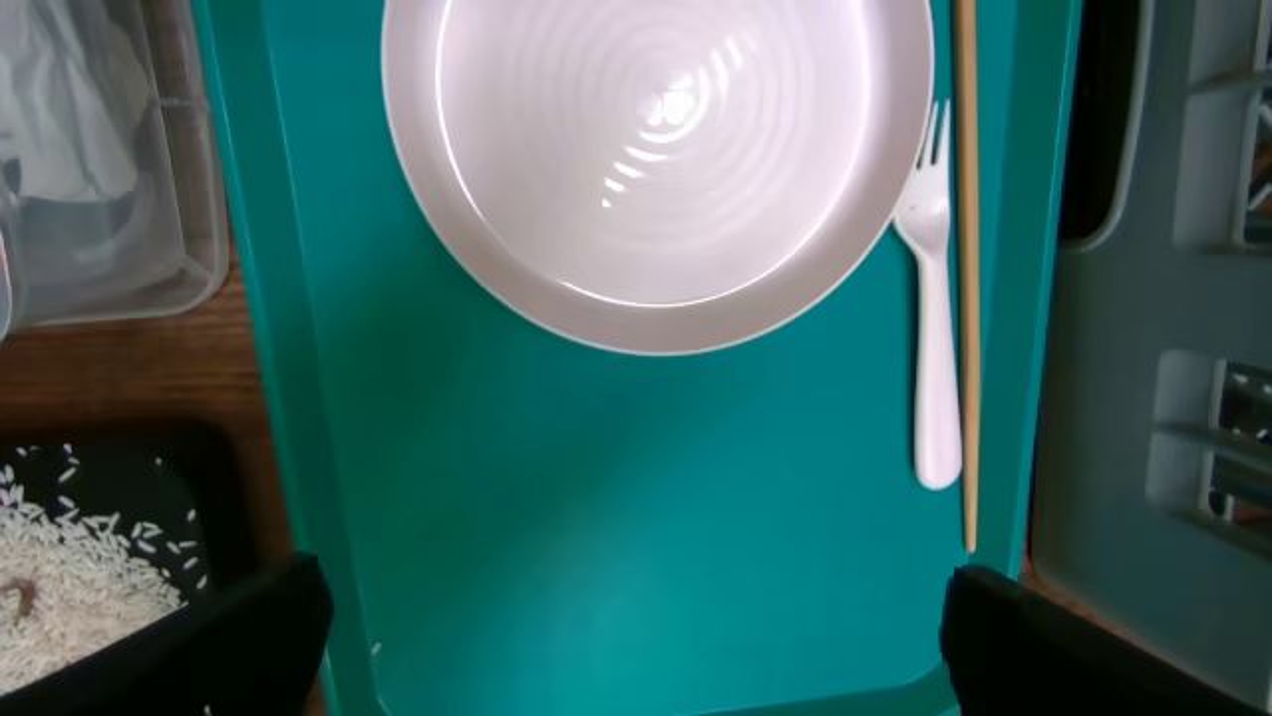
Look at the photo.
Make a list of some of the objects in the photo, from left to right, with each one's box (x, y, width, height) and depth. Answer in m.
1. clear plastic container: [0, 0, 229, 338]; 0.222 m
2. white rice: [0, 501, 181, 195]; 0.250 m
3. white plastic bag: [0, 0, 151, 203]; 0.184 m
4. teal tray: [195, 0, 884, 716]; 0.269 m
5. white bowl: [382, 0, 552, 354]; 0.237 m
6. white plastic fork: [894, 99, 68, 390]; 0.251 m
7. gray plastic crate: [1032, 0, 240, 708]; 0.237 m

